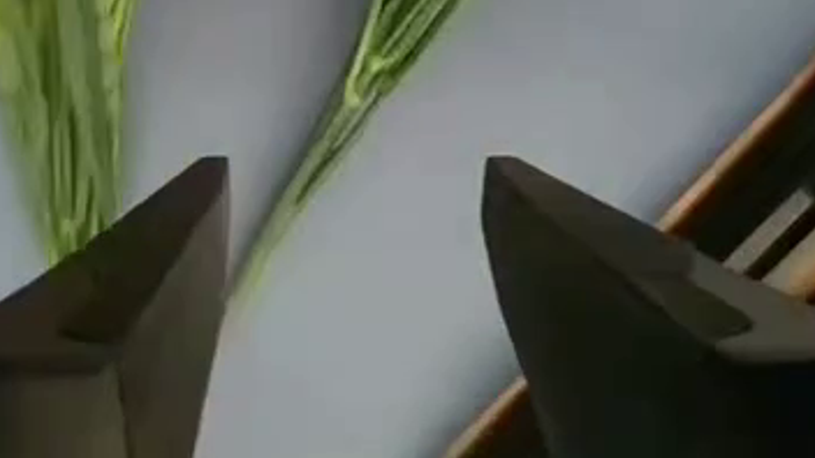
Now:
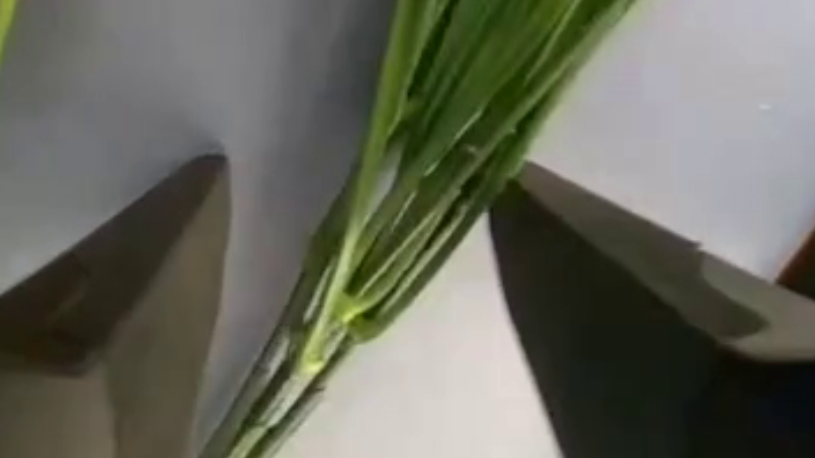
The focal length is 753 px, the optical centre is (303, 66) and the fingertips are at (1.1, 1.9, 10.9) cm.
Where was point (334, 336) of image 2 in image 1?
[374, 82]
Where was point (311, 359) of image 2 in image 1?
[357, 94]
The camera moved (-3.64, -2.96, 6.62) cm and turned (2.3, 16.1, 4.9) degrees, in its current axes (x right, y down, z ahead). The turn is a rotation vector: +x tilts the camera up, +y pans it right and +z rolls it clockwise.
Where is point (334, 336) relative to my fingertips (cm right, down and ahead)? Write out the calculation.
Same point in image 1: (374, 82)
Lens distortion: small
With the camera's turn undone = (374, 82) rotated by (-2.3, -16.1, -4.9) degrees = (163, 116)
Shift in y = 116 - 336 = -220 px
Pixels from centre = 116 - 66 = 50 px
Depth = (focal length * move down - pixels from centre * move ahead) / shift = (753 * (-2.96) - 50 * 6.62) / (-220) = (-2228.88 - 331) / (-220) = -2559.88 / (-220) = 11.6 cm
Right of the camera = (x - centre x) * depth / focal length = (334 - 303) * 11.6 / 753 = 0.5 cm
Down from the camera = (y - centre y) * depth / focal length = (336 - 66) * 11.6 / 753 = 4.2 cm
Offset = (right, down, depth) - fingertips = (0.5, 4.2, 11.6) - (1.1, 1.9, 10.9) = (-0.6, 2.3, 0.7) cm
Would the fingertips close on that exact spot? no
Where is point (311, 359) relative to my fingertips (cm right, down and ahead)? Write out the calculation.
Same point in image 1: (357, 94)
Lens distortion: small
With the camera's turn undone = (357, 94) rotated by (-2.3, -16.1, -4.9) degrees = (147, 130)
Shift in y = 130 - 359 = -229 px
Pixels from centre = 130 - 66 = 64 px
Depth = (focal length * move down - pixels from centre * move ahead) / shift = (753 * (-2.96) - 64 * 6.62) / (-229) = (-2228.88 - 423.68) / (-229) = -2652.56 / (-229) = 11.6 cm
Right of the camera = (x - centre x) * depth / focal length = (311 - 303) * 11.6 / 753 = 0.1 cm
Down from the camera = (y - centre y) * depth / focal length = (359 - 66) * 11.6 / 753 = 4.5 cm
Offset = (right, down, depth) - fingertips = (0.1, 4.5, 11.6) - (1.1, 1.9, 10.9) = (-1.0, 2.6, 0.7) cm
Would the fingertips close on that exact spot? no
